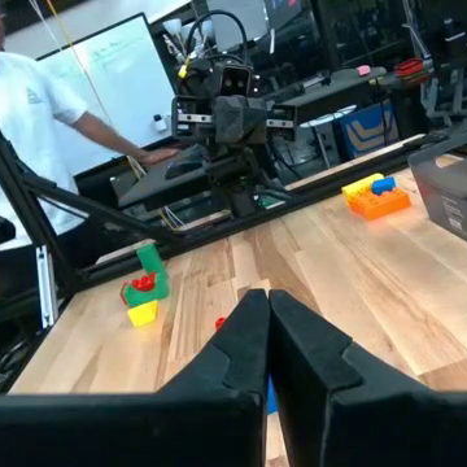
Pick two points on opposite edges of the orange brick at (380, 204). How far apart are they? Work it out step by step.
Physical size ≈ 8.7 cm
Endpoints: (351, 207), (410, 201)
Apparent size = √((410 - 351)² + (207 - 201)²) = 59 px
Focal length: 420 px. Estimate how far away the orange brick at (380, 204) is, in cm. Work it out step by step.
Depth = focal length · physical size / apparent size = 420 · 8.7 / 59 = 61.9 cm
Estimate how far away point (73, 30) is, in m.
3.704
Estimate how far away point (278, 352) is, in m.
0.087
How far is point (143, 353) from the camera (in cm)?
50.5
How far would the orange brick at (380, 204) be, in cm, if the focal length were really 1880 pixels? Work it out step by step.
Depth = focal length · physical size / apparent size = 1880 · 8.7 / 59 = 277.2 cm
